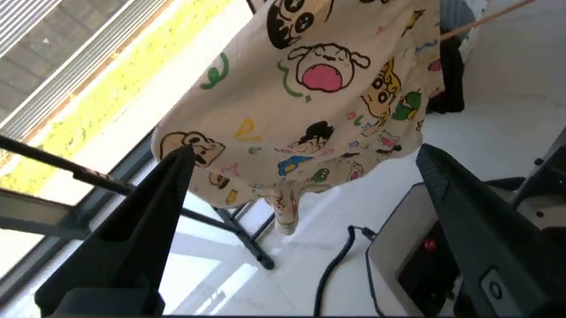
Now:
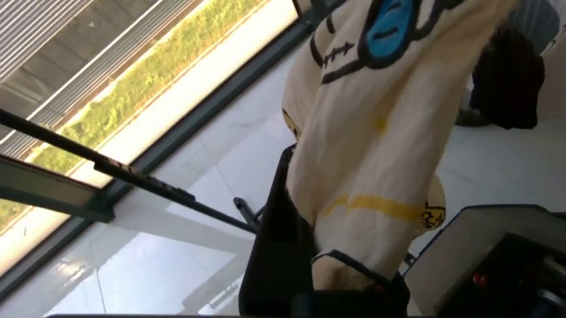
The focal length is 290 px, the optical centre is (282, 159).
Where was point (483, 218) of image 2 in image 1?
[428, 192]
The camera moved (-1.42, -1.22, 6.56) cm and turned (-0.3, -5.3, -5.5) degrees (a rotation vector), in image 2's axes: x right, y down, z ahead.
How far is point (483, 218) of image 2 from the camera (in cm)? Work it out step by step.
Same point in image 1: (428, 192)
Lens distortion: small
Corrected for the turn = (428, 192) rotated by (0.3, 5.3, 5.5) degrees = (459, 208)
Shift in x = 459 - 483 = -24 px
Pixels from centre = 459 - 282 = 177 px
Depth = (focal length × move right - pixels from centre × move ahead) / shift = (290 × (-1.42) - 177 × 6.56) / (-24) = (-411.8 - 1161.12) / (-24) = -1572.92 / (-24) = 65.5 cm
